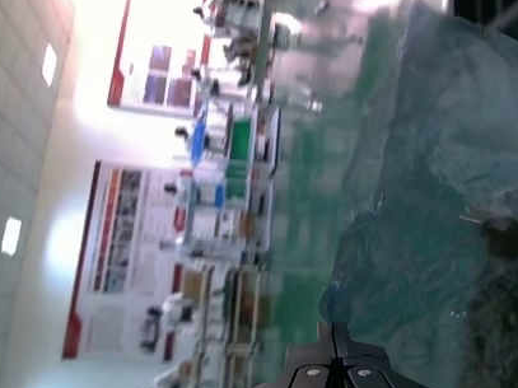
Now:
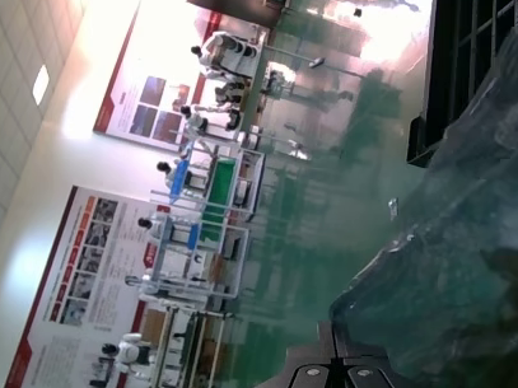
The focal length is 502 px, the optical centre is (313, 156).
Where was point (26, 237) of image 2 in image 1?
[58, 214]
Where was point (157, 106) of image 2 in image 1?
[166, 72]
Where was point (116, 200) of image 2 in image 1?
[140, 170]
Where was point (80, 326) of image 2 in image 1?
[123, 293]
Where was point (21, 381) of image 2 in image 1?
[76, 348]
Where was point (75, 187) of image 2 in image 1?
[98, 162]
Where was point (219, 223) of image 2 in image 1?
[243, 180]
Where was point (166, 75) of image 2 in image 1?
[170, 43]
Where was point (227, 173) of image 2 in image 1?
[244, 130]
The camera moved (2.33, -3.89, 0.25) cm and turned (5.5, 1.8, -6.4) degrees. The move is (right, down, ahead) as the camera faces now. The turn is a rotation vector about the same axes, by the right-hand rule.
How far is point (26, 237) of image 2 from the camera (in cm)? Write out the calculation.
Match in image 1: (58, 214)
Lens distortion: small
With the camera's turn undone = (58, 214) rotated by (-5.5, -1.8, 6.4) degrees = (26, 234)
Disparity in y = 234 − 237 = -3 px, too small to triangulate
Depth ≈ 652.3 cm
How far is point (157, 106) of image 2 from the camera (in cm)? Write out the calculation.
Match in image 1: (166, 72)
Lens distortion: small
With the camera's turn undone = (166, 72) rotated by (-5.5, -1.8, 6.4) degrees = (158, 104)
Disparity in y = 104 − 106 = -2 px, too small to triangulate
Depth ≈ 735.7 cm
